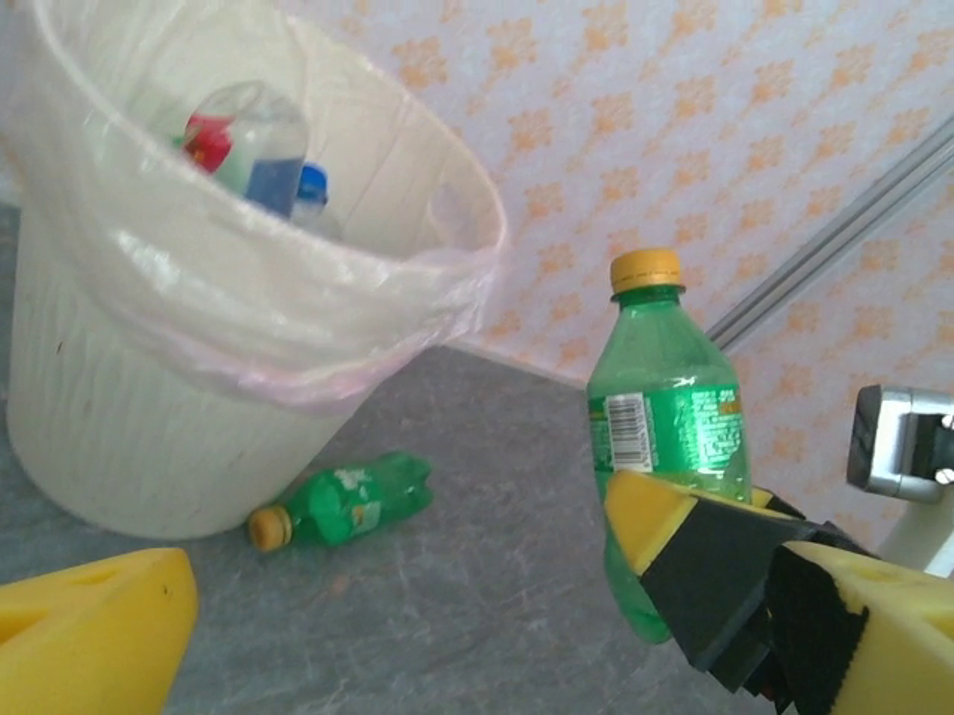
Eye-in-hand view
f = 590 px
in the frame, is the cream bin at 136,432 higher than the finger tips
Yes.
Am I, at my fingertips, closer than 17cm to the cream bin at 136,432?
No.
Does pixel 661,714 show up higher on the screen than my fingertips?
No.
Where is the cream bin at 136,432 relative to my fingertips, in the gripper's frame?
Left 19.2cm / down 10.8cm / forward 20.5cm.
